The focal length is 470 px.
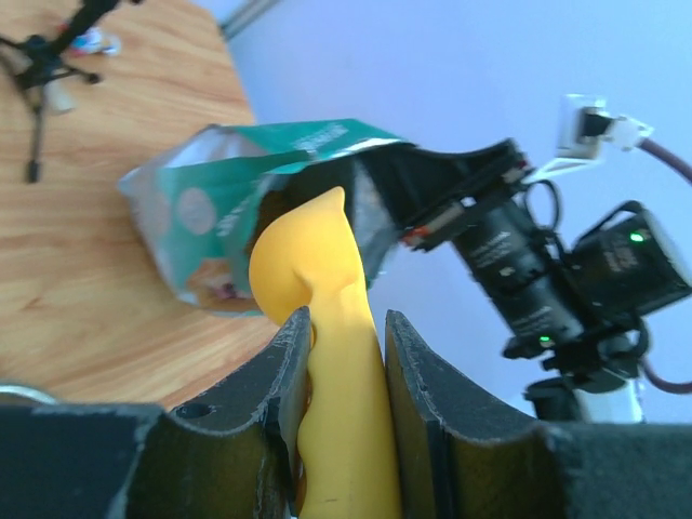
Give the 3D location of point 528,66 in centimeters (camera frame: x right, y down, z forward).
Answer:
(29.1, -30.7, 73.8)

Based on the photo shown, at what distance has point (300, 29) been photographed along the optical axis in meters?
0.91

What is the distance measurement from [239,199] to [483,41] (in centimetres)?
58.5

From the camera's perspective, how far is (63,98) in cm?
54.2

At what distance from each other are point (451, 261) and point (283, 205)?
496 mm

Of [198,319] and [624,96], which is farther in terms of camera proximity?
[624,96]

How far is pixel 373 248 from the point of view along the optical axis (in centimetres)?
37.1

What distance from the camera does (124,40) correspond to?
2.243ft

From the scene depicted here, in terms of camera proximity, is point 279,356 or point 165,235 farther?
point 165,235

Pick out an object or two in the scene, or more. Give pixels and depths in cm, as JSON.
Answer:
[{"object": "bag", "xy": [212, 216], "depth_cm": 39.6}, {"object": "scoop", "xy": [325, 281], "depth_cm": 16.8}]

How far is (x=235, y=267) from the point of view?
38.4 centimetres

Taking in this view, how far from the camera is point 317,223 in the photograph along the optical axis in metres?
0.20

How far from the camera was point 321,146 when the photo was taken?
34.9 cm

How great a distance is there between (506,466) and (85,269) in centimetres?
54.5

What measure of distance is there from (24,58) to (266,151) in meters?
0.36

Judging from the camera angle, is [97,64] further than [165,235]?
Yes

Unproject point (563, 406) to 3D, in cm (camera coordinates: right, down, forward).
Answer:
(25.2, 16.9, 53.1)

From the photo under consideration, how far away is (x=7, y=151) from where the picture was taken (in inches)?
18.85
